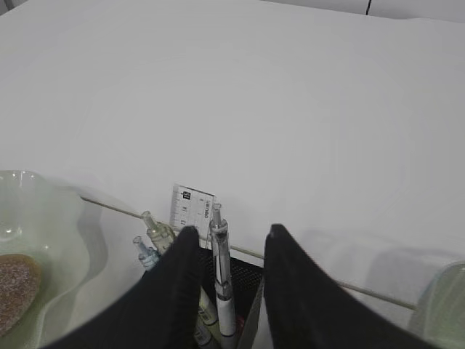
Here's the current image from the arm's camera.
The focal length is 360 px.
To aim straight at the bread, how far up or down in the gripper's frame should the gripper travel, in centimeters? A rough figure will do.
down by 13
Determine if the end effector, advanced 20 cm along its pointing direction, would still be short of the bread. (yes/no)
no
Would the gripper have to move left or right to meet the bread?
left
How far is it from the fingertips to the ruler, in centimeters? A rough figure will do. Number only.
11
